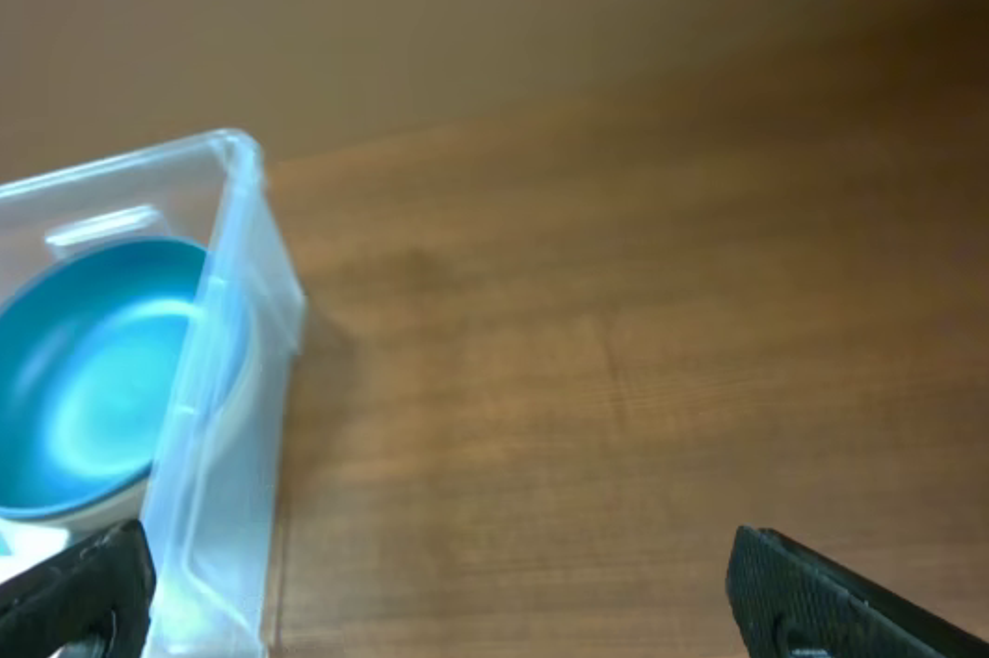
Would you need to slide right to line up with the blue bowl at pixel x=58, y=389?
Nope.
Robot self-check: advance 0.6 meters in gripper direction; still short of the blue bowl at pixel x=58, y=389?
Nope.
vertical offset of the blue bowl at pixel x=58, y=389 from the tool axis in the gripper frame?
0.142 meters down.
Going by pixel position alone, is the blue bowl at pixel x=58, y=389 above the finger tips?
Yep.
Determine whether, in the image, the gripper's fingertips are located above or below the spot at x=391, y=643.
Above.
